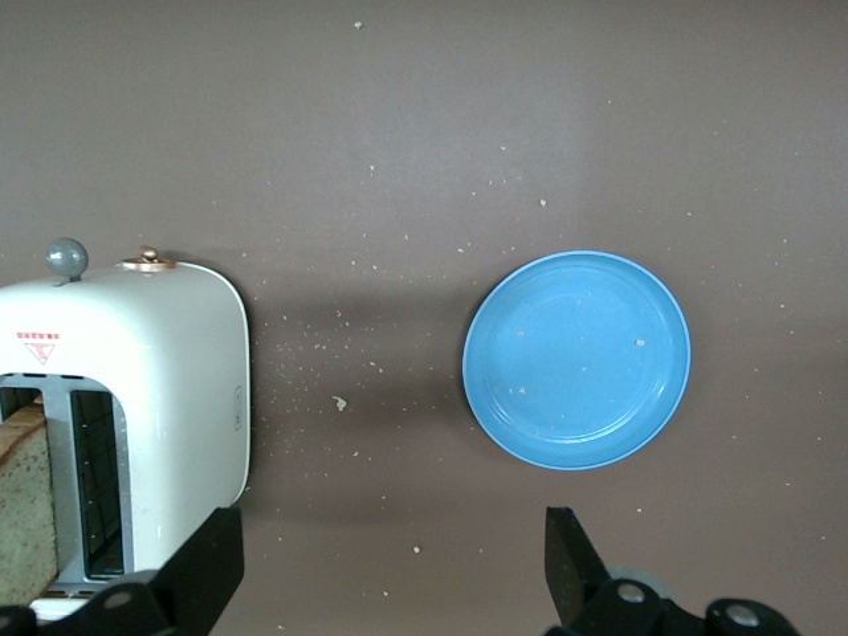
What planar nudge makes the fingers point straight at the plate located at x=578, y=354?
(A) left by 145mm, then up by 8mm (B) right by 145mm, then up by 8mm
B
What planar nudge makes the fingers point straight at the tan bread slice?
(A) right by 224mm, then up by 68mm (B) left by 224mm, then down by 68mm (C) left by 224mm, then up by 68mm (D) right by 224mm, then down by 68mm
B
What planar nudge makes the fingers point straight at the toaster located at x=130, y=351?
(A) right by 164mm, then down by 34mm (B) left by 164mm, then down by 34mm (C) left by 164mm, then up by 34mm (D) right by 164mm, then up by 34mm
C
I want to know how far the plate is from the camera.
(A) 713mm (B) 1097mm (C) 463mm (D) 1687mm
C
i need the depth for the tan bread slice
(A) 299mm (B) 145mm
A
Along the approach axis, how far is the toaster ahead of the jaws?
(A) 261mm (B) 137mm (C) 495mm
B
